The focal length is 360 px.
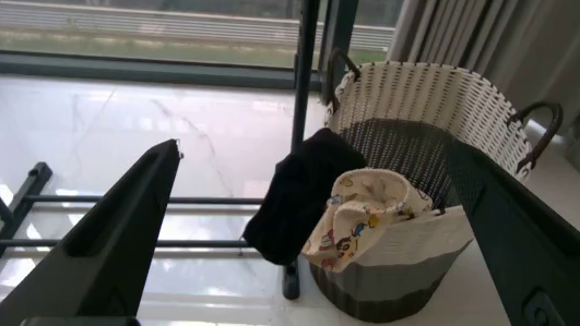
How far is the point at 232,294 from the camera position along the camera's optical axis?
2.767 ft

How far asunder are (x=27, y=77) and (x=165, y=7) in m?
0.641

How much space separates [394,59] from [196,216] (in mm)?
890

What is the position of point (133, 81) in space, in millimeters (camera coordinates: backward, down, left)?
(-1460, -342, 651)

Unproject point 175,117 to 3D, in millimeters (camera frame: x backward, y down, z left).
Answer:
(-1326, -173, 430)

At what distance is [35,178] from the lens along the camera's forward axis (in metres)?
1.007

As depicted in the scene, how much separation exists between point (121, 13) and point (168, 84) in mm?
320

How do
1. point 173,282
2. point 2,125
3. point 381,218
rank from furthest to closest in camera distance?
point 2,125
point 173,282
point 381,218

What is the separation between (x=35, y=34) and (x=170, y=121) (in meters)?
0.709

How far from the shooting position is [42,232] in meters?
0.914

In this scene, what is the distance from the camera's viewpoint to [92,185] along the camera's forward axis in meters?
1.047

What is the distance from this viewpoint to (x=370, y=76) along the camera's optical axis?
0.837 meters

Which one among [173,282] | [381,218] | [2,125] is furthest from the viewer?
[2,125]

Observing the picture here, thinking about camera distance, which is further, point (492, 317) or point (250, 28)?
point (250, 28)

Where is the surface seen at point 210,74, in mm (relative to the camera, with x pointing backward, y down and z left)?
(-1466, -369, 330)

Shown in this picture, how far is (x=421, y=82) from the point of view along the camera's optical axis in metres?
0.874

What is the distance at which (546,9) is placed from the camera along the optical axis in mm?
1187

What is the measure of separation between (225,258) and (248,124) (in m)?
0.581

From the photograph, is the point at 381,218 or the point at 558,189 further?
the point at 558,189

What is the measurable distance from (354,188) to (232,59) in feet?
3.884

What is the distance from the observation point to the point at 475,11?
1.154m

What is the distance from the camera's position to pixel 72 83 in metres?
1.408
